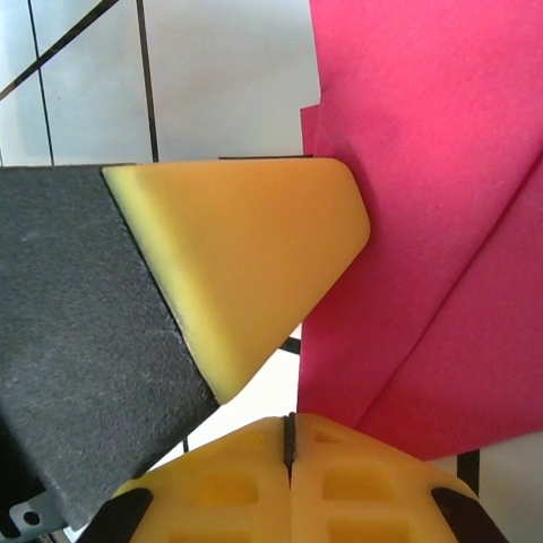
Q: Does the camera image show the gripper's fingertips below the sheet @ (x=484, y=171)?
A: yes
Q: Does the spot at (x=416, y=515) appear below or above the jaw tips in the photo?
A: below
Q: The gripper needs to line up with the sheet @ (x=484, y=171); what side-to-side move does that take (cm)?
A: 2.8 to the right
